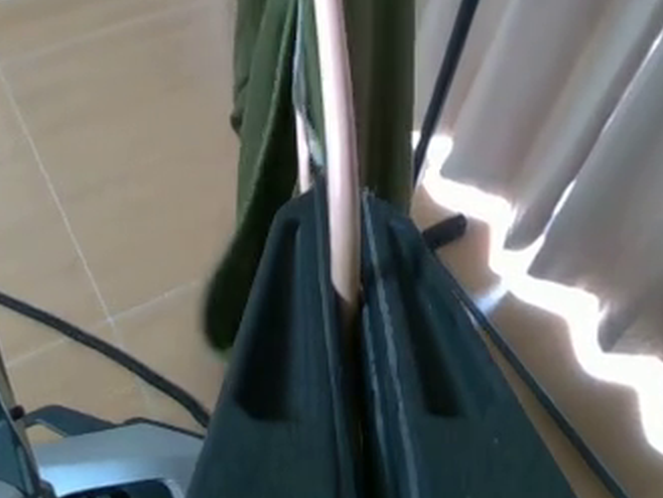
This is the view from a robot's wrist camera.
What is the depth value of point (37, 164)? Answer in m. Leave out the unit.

1.401

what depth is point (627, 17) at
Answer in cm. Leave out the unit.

88.6

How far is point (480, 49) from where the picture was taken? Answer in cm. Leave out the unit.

117.5

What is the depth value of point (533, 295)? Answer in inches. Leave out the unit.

48.6

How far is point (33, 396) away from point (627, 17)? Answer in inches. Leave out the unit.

43.4

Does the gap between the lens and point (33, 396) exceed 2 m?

no

